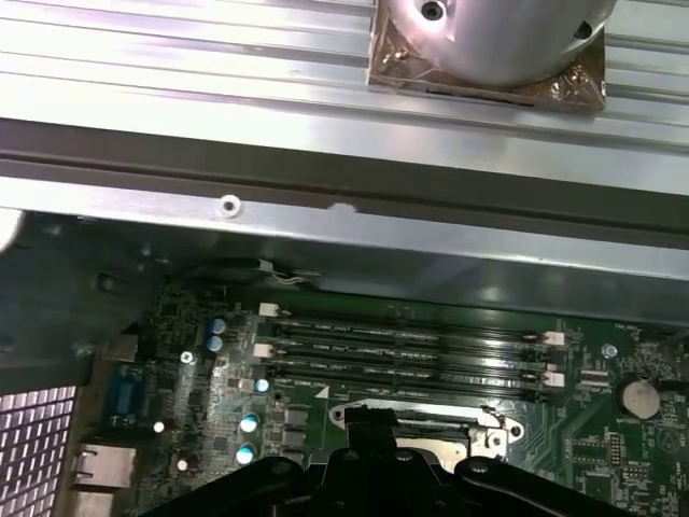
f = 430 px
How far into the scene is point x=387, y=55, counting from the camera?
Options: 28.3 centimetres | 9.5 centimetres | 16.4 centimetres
28.3 centimetres
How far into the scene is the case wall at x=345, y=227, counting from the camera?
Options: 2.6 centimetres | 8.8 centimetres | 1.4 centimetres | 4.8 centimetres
8.8 centimetres
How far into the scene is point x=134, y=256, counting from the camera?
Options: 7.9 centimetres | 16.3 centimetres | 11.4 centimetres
16.3 centimetres
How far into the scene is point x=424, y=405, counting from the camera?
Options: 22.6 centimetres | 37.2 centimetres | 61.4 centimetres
22.6 centimetres
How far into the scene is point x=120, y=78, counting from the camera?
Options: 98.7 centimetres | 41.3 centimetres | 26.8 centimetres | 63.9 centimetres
26.8 centimetres
